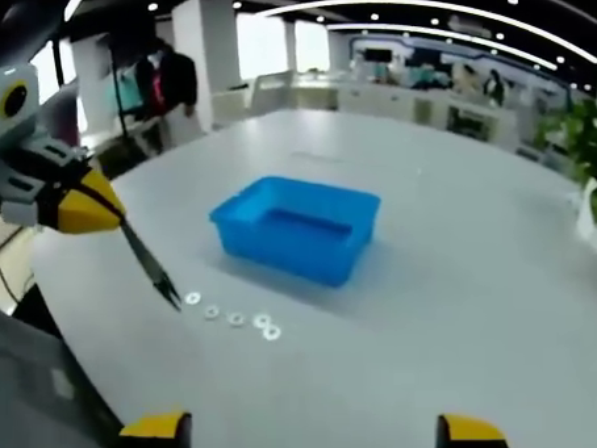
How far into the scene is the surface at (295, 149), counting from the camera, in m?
0.676 m
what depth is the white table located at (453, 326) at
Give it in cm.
22.3 cm
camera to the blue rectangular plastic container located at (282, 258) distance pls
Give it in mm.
291 mm
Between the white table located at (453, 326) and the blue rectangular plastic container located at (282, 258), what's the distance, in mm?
187 mm
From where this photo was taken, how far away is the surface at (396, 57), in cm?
433.2 cm
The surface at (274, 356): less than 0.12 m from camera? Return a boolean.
false
